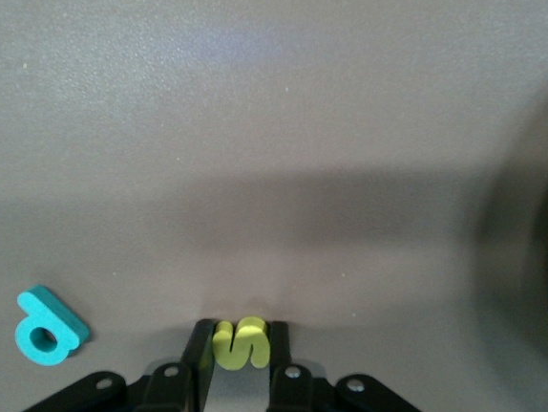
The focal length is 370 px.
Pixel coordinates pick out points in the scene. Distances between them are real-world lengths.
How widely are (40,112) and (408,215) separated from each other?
0.487ft

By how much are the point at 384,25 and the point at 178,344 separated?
15.0 cm

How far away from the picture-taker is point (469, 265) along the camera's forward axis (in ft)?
0.48

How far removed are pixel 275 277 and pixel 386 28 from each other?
0.10 metres

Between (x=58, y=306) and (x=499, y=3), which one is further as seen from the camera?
(x=58, y=306)

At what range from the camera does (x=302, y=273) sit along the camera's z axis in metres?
0.15

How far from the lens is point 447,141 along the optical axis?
13.9 centimetres

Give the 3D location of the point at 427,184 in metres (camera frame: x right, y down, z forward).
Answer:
(0.059, -0.008, 0.142)

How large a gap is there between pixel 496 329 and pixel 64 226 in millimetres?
183

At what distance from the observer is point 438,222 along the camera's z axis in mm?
145

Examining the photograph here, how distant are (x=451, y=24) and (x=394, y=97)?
1.23 inches

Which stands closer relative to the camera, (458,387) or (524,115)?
(524,115)

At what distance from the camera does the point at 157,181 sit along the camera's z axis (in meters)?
0.14

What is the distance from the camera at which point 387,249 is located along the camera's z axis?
0.15 meters

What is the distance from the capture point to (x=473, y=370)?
0.510 ft

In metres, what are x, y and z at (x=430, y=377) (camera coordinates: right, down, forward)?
(0.067, 0.073, 0.157)

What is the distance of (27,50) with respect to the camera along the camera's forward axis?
137 millimetres

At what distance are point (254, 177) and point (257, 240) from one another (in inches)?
1.00

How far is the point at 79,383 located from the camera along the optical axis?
0.358 feet

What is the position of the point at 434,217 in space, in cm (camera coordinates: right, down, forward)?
(6.3, 0.5, 14.4)
